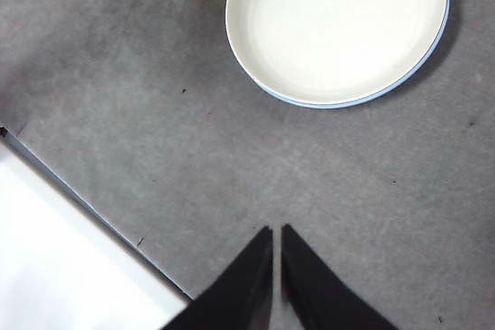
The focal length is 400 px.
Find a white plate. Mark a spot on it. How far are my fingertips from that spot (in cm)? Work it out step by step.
Where the fingertips would meet: at (278, 239), depth: about 12.3 cm
White plate: at (336, 10), depth: about 40.1 cm
Forward = object depth - fingertip depth = 40.1 - 12.3 = 27.8 cm
Right of the fingertips: about 6.0 cm
Down from the fingertips: about -15.9 cm
Distance = sqrt(forward^2 + right^2 + down^2) = sqrt(27.8^2 + 6.0^2 + (-15.9)^2) = 32.6 cm
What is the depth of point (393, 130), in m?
0.35
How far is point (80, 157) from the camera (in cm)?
43.9
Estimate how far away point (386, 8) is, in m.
0.38
